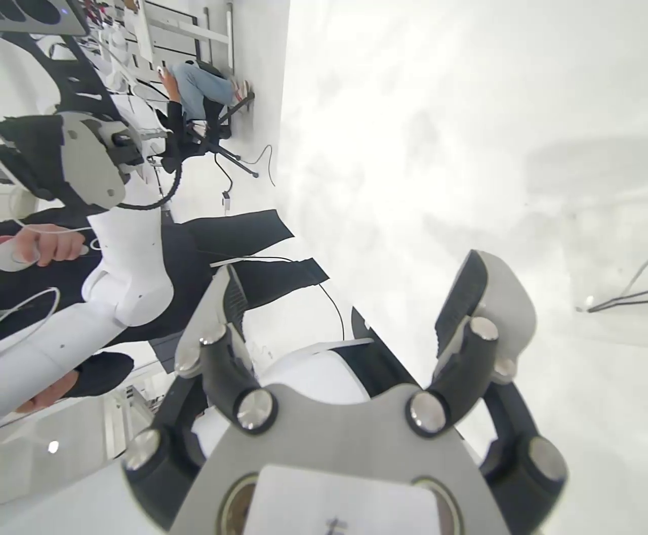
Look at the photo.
- the spot at pixel (x=521, y=144) or the spot at pixel (x=385, y=69) nearer to camera
Use a full sentence.
- From the camera's viewpoint, the closer of the spot at pixel (x=521, y=144) and the spot at pixel (x=385, y=69) is the spot at pixel (x=521, y=144).
- Depth estimate for the spot at pixel (x=494, y=308), please. A rough figure will do. Use a full sentence.
- The z-distance from the camera to the spot at pixel (x=494, y=308) is 76 mm.
- what is distance of the spot at pixel (x=414, y=454) to the camera
A rough figure will do. Use a full sentence.
- The distance between the lens and the spot at pixel (x=414, y=454) is 52 mm.
- Can you tell if the spot at pixel (x=252, y=98) is more than 1000 mm away from the camera? Write 1 for yes and 0 for no.
- 1
